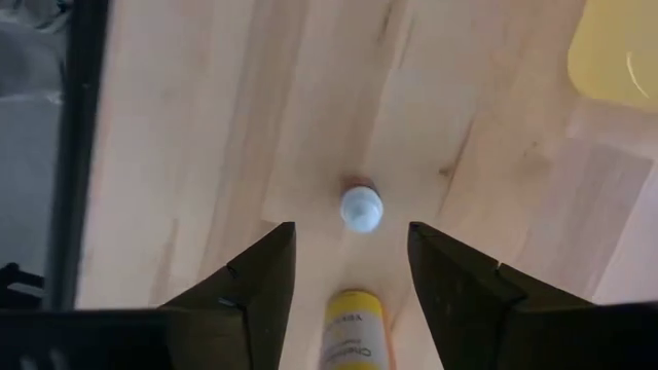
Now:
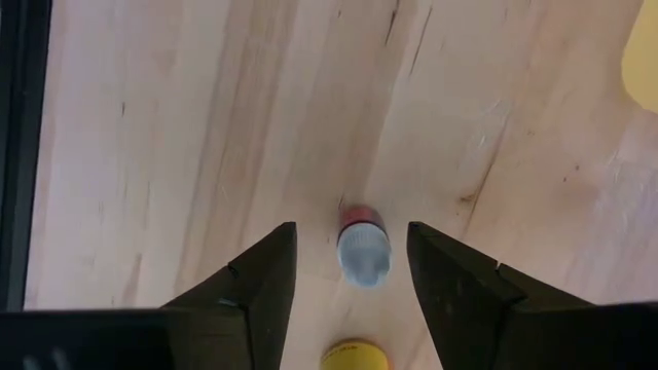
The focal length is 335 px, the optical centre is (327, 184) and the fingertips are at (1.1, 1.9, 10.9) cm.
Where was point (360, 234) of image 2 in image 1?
[358, 195]
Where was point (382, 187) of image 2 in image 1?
[378, 161]
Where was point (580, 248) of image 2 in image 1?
[538, 212]
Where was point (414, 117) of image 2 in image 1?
[404, 103]
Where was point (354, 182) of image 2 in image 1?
[354, 158]
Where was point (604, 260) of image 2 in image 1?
[557, 222]
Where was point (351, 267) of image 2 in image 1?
[351, 218]
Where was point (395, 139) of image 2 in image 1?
[388, 122]
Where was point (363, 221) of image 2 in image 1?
[361, 185]
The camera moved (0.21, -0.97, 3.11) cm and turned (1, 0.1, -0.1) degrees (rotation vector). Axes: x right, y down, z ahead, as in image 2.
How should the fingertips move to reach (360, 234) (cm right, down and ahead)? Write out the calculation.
In image 1: (358, 195)
Lens distortion: small
Without the rotation = (358, 195) rotated by (-1, -0.1, 0.1) degrees = (357, 201)
Shift in y = 201 − 234 = -33 px
Pixels from centre = 201 − 184 = 17 px
Depth = (focal length × move down − pixels from centre × move ahead) ÷ shift = (335 × (-0.97) − 17 × 3.11) ÷ (-33) = (-324.95 − 52.87) ÷ (-33) = -377.82 ÷ (-33) = 11.4 cm
Right of the camera = (x − centre x) × depth ÷ focal length = (360 − 327) × 11.4 ÷ 335 = 1.1 cm
Down from the camera = (y − centre y) × depth ÷ focal length = (234 − 184) × 11.4 ÷ 335 = 1.7 cm
From the fingertips = (right, down, depth) − fingertips = (1.1, 1.7, 11.4) − (1.1, 1.9, 10.9) = (0.0, -0.2, 0.5) cm
Between the fingers? maybe
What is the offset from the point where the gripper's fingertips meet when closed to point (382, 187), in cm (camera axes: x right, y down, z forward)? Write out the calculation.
In image 1: (378, 161)
Lens distortion: small
Without the rotation = (378, 161) rotated by (-1, -0.1, 0.1) degrees = (377, 167)
Shift in y = 167 − 187 = -20 px
Pixels from centre = 167 − 184 = -17 px
Depth = (focal length × move down − pixels from centre × move ahead) ÷ shift = (335 × (-0.97) − (-17) × 3.11) ÷ (-20) = (-324.95 − (-52.87)) ÷ (-20) = -272.08 ÷ (-20) = 13.6 cm
Right of the camera = (x − centre x) × depth ÷ focal length = (382 − 327) × 13.6 ÷ 335 = 2.2 cm
Down from the camera = (y − centre y) × depth ÷ focal length = (187 − 184) × 13.6 ÷ 335 = 0.1 cm
From the fingertips = (right, down, depth) − fingertips = (2.2, 0.1, 13.6) − (1.1, 1.9, 10.9) = (1.1, -1.8, 2.7) cm
Between the fingers? no
